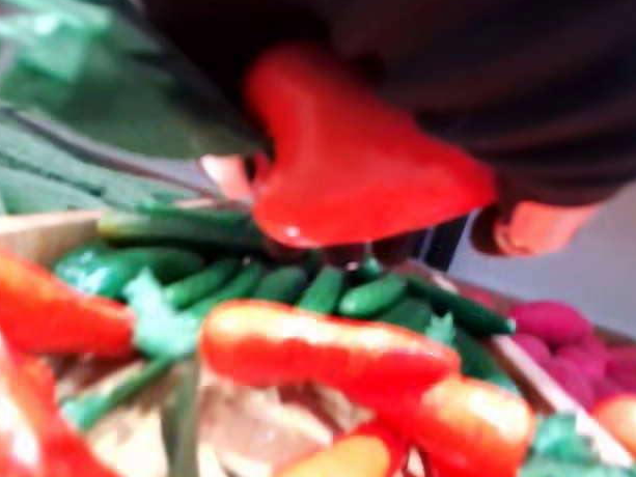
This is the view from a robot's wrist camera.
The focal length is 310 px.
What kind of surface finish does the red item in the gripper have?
It has a smooth, glossy surface.
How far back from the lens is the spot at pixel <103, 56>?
6.3 centimetres.
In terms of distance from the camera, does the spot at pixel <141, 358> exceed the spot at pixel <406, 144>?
Yes.
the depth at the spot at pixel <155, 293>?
15.0 centimetres.
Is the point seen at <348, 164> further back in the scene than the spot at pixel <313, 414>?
No.
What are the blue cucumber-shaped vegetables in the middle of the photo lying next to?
They're green, not blue; they lie beside red pepper-like vegetables.
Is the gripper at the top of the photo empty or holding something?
It is holding a red pepper-like item.
